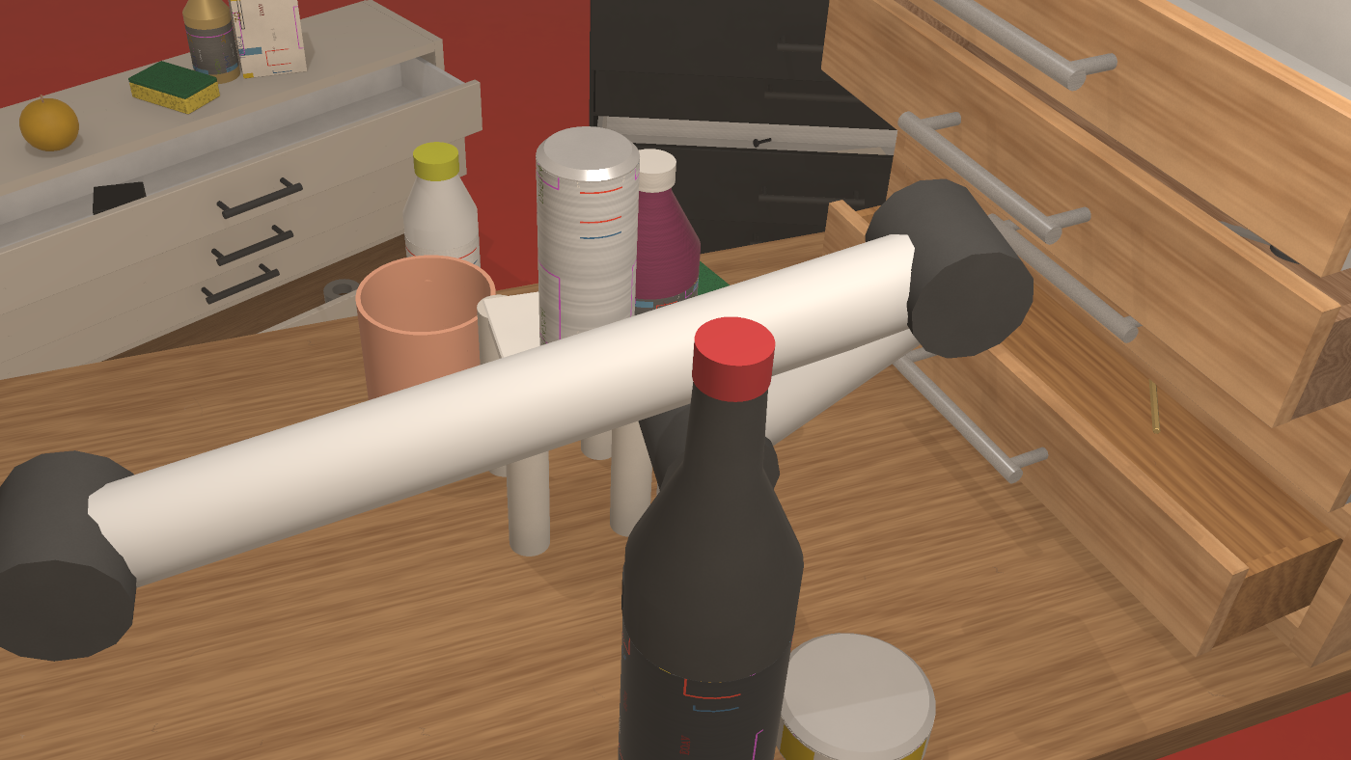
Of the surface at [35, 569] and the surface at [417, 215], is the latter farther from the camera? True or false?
True.
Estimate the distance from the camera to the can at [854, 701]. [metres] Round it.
Roughly 0.69 m.
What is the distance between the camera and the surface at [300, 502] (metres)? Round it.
Roughly 0.58 m.
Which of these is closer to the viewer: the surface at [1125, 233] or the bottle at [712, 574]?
The bottle at [712, 574].
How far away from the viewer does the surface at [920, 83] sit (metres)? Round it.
Roughly 0.81 m.
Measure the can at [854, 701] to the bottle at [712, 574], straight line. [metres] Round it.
Roughly 0.21 m.
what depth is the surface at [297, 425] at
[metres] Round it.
Roughly 0.60 m.
